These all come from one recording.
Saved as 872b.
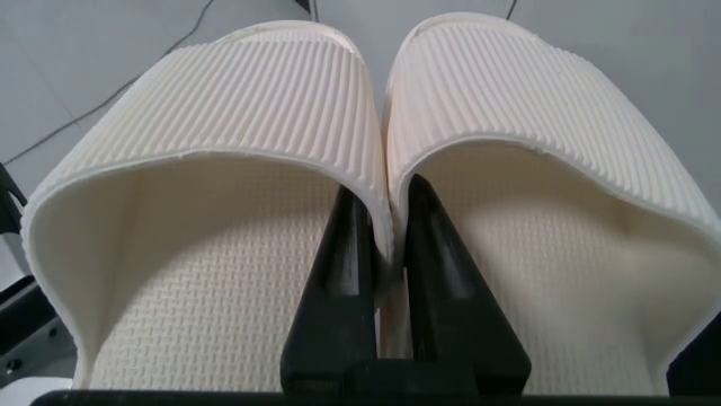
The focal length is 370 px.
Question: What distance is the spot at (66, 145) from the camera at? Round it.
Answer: 34 inches.

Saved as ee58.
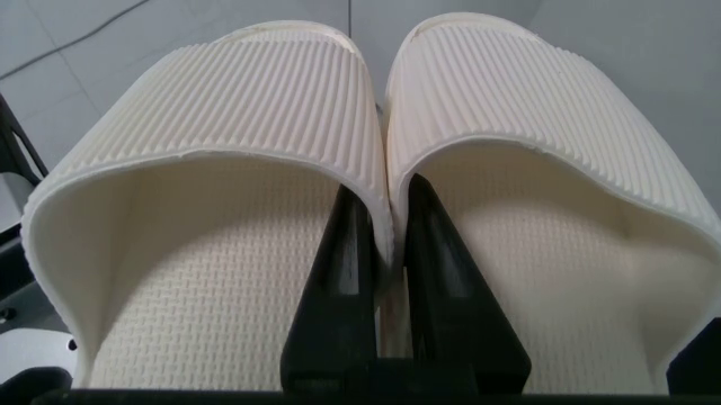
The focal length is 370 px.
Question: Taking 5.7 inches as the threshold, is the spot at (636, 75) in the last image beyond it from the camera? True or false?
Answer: True.

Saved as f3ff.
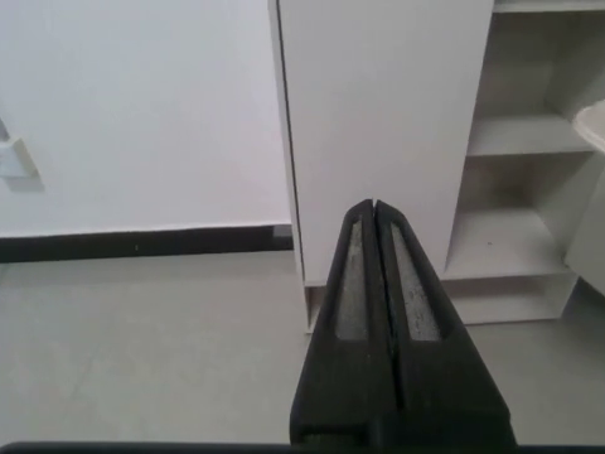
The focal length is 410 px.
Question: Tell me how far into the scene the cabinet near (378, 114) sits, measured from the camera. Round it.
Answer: 17 inches.

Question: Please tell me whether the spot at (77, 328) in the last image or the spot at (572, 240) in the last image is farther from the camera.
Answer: The spot at (77, 328) in the last image.

